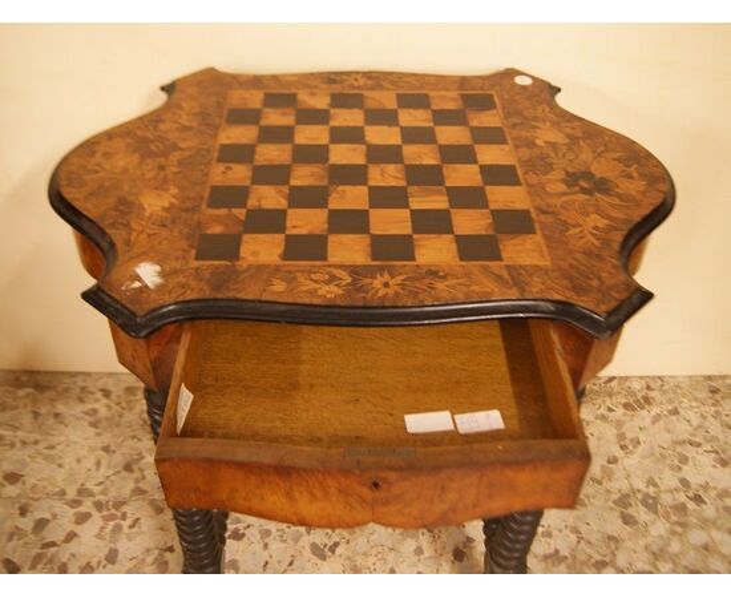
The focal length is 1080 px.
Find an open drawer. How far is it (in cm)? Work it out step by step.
Position in the image: (355, 428)
Edge pixels: (164, 420), (578, 424)
Apparent size = √((578 - 164)² + (424 - 420)²) = 414 px
Actual size ≈ 43.6 cm
Depth = focal length · actual size / apparent size = 1080 · 43.6 / 414 = 113.7 cm
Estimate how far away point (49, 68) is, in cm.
137.2
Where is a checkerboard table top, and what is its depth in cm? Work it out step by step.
Position in the image: (364, 202)
Edge pixels: (56, 202), (667, 207)
Apparent size = √((667 - 56)² + (207 - 202)²) = 611 px
Actual size ≈ 65.4 cm
Depth = focal length · actual size / apparent size = 1080 · 65.4 / 611 = 115.6 cm
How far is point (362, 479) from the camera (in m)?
1.006
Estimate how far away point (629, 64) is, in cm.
137.2
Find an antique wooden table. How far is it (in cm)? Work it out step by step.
Position in the image: (368, 266)
Edge pixels: (87, 266), (634, 308)
Apparent size = √((634 - 87)² + (308 - 266)²) = 549 px
Actual size ≈ 58.2 cm
Depth = focal length · actual size / apparent size = 1080 · 58.2 / 549 = 114.5 cm
